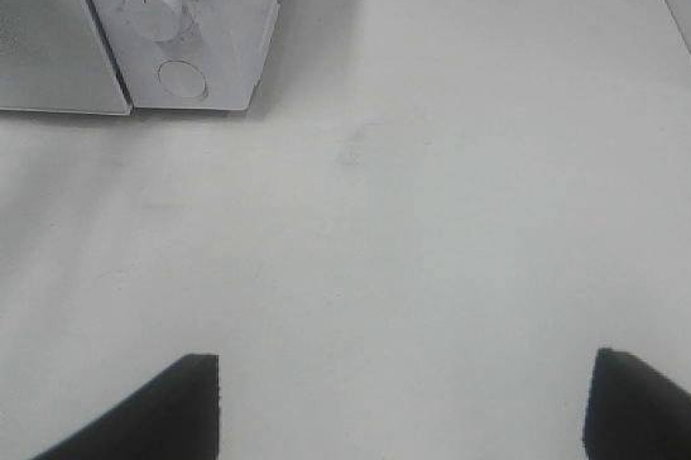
### The round button near x=181, y=77 lands on which side, left or right, if the image is flipped top-to-bottom? Format: JSON
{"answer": "left"}

### Which half of a non-mirrored copy of this photo contains the round button near x=181, y=77, left or right? Format: JSON
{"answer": "left"}

